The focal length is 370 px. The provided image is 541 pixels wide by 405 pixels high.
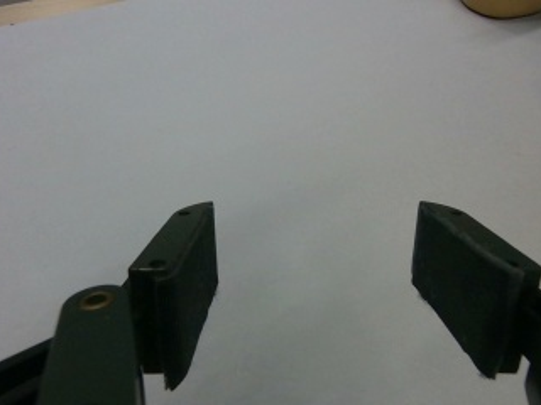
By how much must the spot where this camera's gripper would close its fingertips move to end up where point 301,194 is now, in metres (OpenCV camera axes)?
(0.002, -0.012, 0.083)

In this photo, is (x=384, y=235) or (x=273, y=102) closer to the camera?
(x=384, y=235)

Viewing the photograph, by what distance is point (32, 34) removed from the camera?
0.981 ft

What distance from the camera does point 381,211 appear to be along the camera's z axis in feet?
0.618

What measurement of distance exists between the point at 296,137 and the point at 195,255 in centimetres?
15.5

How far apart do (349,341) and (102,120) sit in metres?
0.195

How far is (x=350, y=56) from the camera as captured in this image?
11.14 inches

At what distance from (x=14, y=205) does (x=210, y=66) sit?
0.156 meters

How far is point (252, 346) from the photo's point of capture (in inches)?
5.78

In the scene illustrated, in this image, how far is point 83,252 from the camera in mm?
175

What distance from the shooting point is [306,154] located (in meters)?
0.215

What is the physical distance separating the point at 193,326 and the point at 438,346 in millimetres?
112

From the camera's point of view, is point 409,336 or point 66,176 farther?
point 66,176

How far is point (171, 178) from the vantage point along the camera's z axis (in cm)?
20.4

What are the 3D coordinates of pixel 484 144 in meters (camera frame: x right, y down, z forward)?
(0.132, -0.036, 0.220)

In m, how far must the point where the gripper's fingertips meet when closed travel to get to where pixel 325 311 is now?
0.058

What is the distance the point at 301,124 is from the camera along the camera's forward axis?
23.2 cm

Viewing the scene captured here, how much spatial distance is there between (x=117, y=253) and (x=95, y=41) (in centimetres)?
20.3

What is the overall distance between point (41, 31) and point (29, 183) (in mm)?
171

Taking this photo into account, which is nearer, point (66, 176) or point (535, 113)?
point (66, 176)

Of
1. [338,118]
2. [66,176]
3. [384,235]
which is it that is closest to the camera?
[384,235]

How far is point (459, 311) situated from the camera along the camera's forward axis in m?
0.081

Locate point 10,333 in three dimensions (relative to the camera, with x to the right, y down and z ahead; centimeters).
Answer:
(-10.5, 5.3, 15.2)

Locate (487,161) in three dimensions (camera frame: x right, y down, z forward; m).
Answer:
(0.129, -0.025, 0.211)

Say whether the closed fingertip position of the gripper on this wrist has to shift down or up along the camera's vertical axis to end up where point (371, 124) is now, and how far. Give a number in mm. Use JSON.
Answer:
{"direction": "up", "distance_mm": 58}

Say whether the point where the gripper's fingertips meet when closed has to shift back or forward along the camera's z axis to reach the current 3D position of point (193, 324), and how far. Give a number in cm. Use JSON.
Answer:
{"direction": "back", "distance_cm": 3.4}

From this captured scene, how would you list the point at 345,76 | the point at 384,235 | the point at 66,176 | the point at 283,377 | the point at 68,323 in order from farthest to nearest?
1. the point at 345,76
2. the point at 66,176
3. the point at 384,235
4. the point at 283,377
5. the point at 68,323
